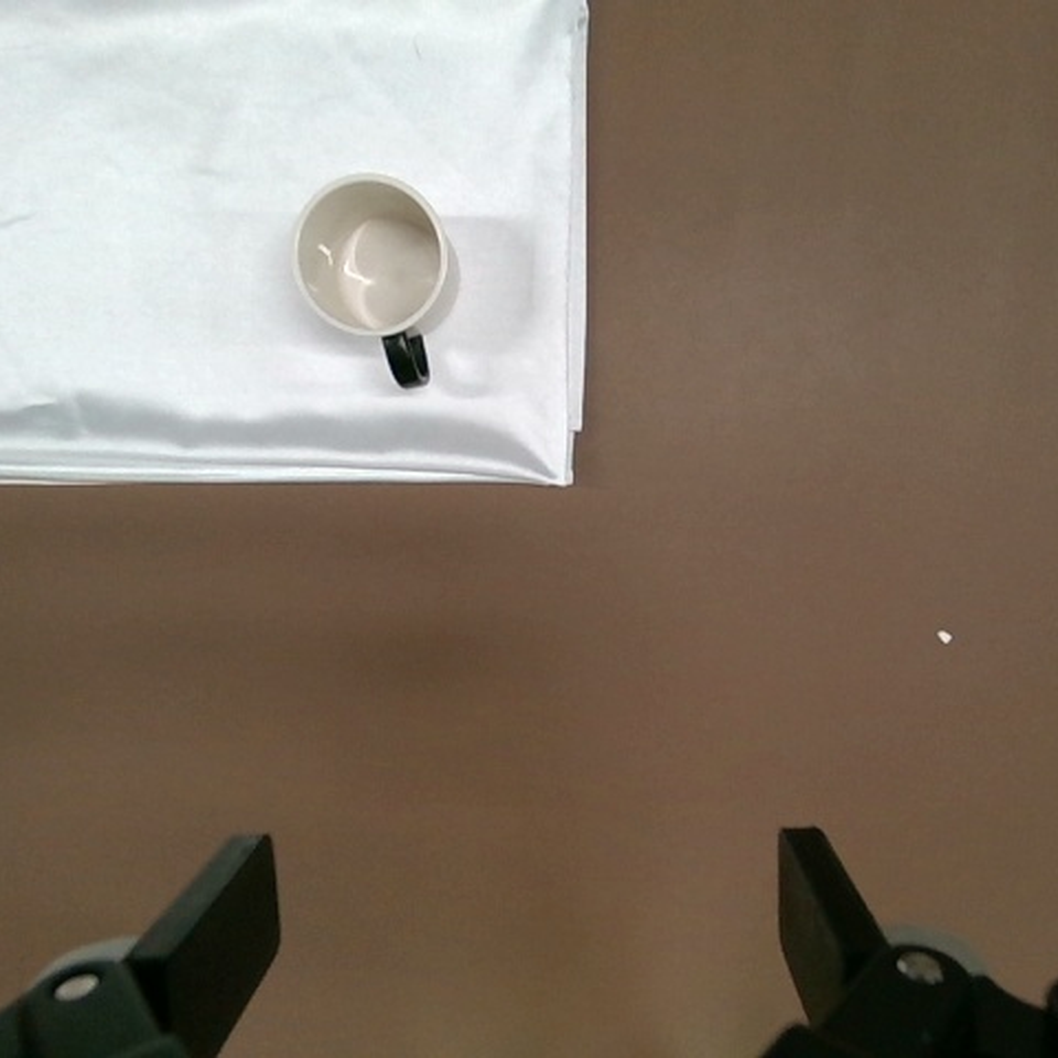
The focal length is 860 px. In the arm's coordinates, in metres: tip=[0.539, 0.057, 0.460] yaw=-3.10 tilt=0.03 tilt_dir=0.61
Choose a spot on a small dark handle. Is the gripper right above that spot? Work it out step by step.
Small dark handle: pixel (408, 362)
Spot straight below the gripper: (579, 532)
Gap right in the picture ≈ -0.110 m
Gap up in the picture ≈ 0.121 m
Picture right, in the arm's axes = (cos(yaw), sin(yaw)) = (cos(-3.10), sin(-3.10)) = (-0.999, -0.042)
Picture up, in the arm's axes = (-sin(yaw), cos(yaw)) = (0.042, -0.999)
Move = gap right × picture right + gap up × picture up = -0.110 × (-0.999, -0.042) + 0.121 × (0.042, -0.999) = (0.115, -0.116) m
Goal = tip + move = (0.539, 0.057) + (0.115, -0.116) = (0.654, -0.059) m
Length of the move = √(0.115² + (-0.116)²) = 0.163 m
Lined up (within 0.02 m)? 0.163 ≥ 0.02, so no
